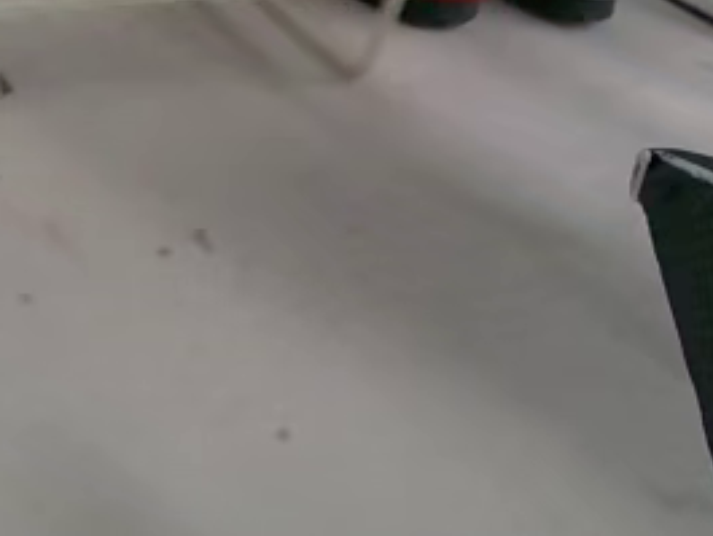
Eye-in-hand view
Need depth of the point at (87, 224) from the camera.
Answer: approximately 23.4cm
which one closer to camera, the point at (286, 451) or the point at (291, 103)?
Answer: the point at (286, 451)
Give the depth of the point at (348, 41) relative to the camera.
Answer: approximately 35.7cm
